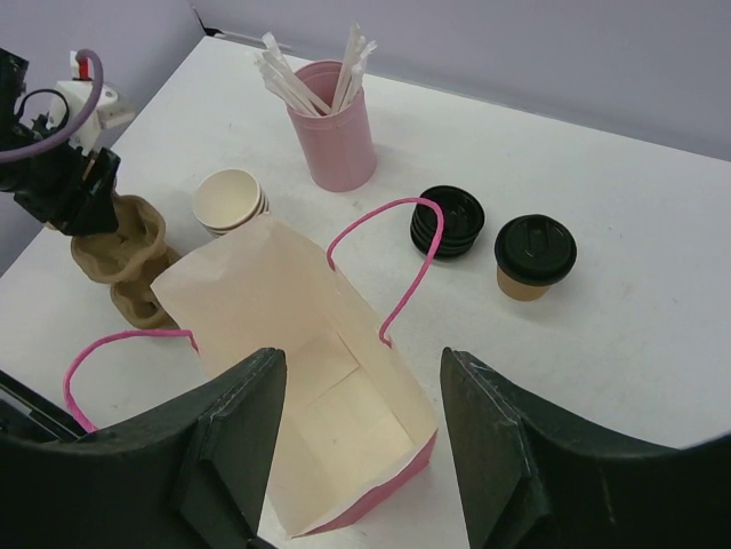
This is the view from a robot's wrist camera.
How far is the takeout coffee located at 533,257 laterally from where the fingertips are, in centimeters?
It's 19.1 cm right.
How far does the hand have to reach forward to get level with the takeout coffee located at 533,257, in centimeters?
Estimated 24.9 cm.
